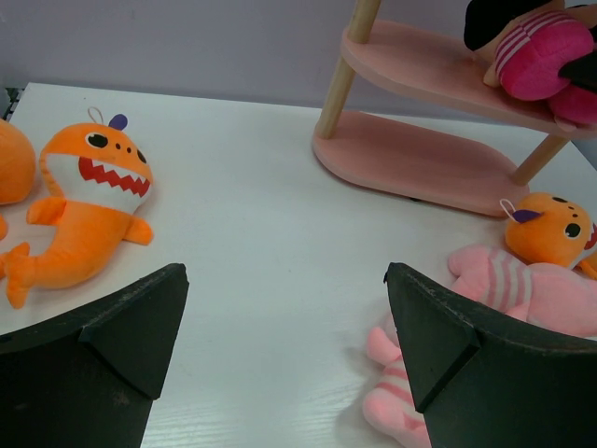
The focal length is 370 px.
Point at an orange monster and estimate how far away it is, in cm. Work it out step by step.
Location: (98, 177)
Edge pixels: (41, 154), (97, 272)
Size in the image = sqrt((97 - 41)^2 + (272 - 154)^2) = 131 px
Real size: about 14.4 cm
Distance = focal length * real size / size in the image = 370 * 14.4 / 131 = 40.7 cm
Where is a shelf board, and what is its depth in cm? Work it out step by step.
Location: (382, 154)
Edge pixels: (313, 137), (528, 191)
Size in the image = sqrt((528 - 313)^2 + (191 - 137)^2) = 222 px
Real size: about 39.0 cm
Distance = focal length * real size / size in the image = 370 * 39.0 / 222 = 65.0 cm
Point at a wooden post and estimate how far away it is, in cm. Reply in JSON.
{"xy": [339, 98], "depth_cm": 54.8}
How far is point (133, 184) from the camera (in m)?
0.430
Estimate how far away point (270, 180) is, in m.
0.562
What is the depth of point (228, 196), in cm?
52.7
